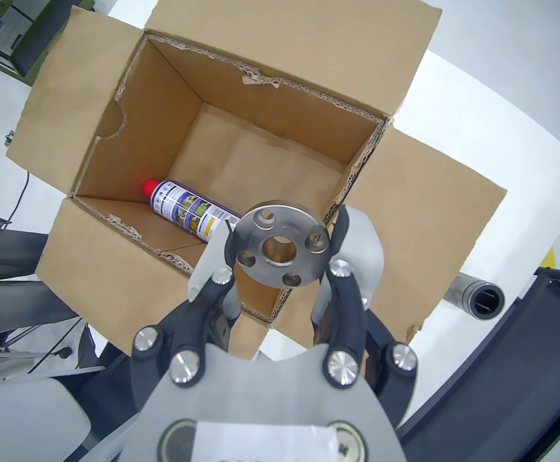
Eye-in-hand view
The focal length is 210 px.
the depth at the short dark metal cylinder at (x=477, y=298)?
Approximately 10.7 in.
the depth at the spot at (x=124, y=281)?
Approximately 9.3 in.
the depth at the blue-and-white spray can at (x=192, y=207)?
Approximately 12.8 in.
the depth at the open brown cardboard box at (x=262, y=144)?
Approximately 14.4 in.
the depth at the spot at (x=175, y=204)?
Approximately 13.0 in.
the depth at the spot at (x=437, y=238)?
Approximately 7.2 in.
